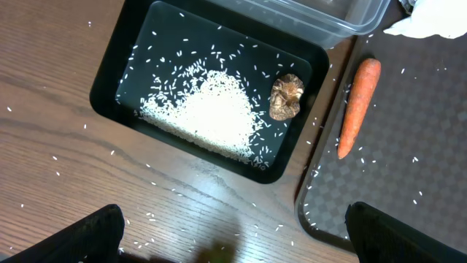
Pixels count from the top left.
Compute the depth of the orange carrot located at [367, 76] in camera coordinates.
11.9 inches, roughly.
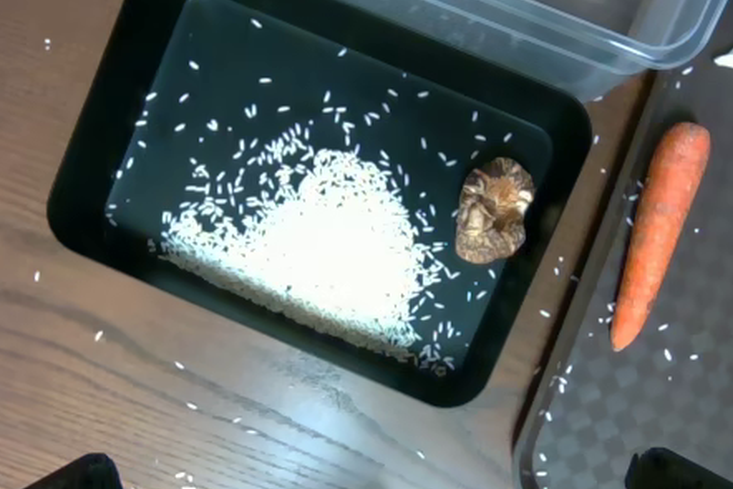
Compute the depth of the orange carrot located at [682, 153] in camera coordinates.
11.8 inches, roughly.
